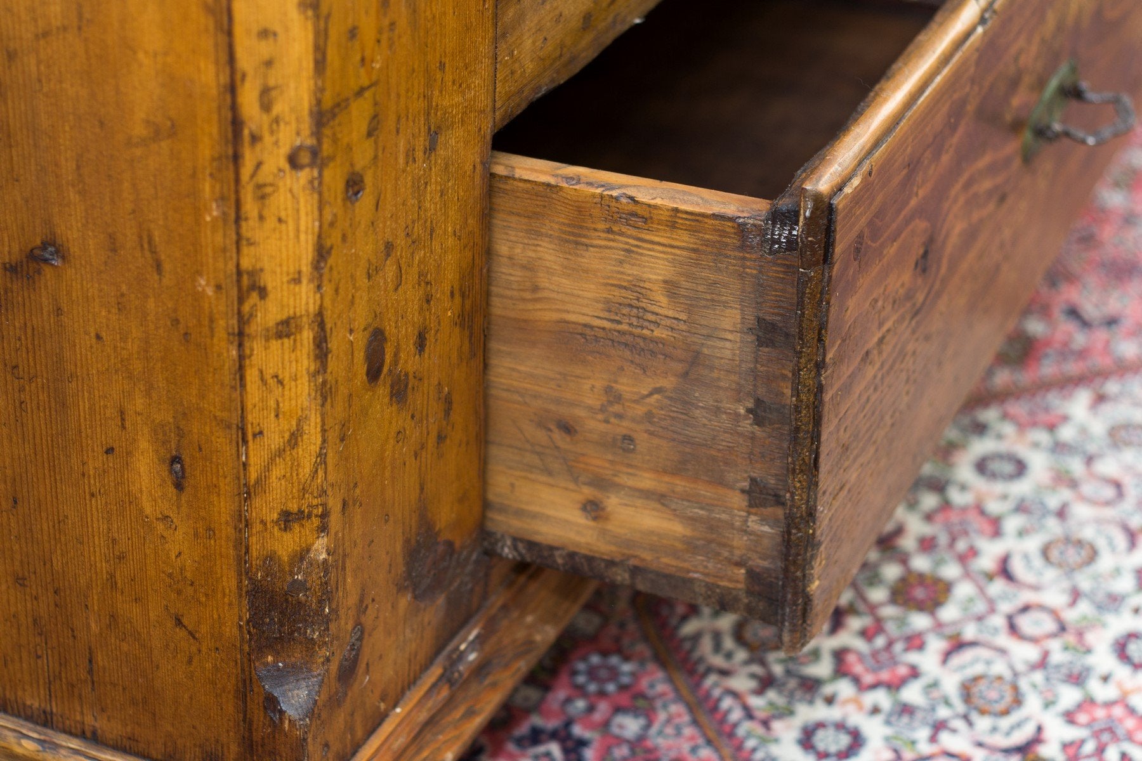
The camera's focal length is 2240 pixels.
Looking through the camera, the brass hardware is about 1.3m away.
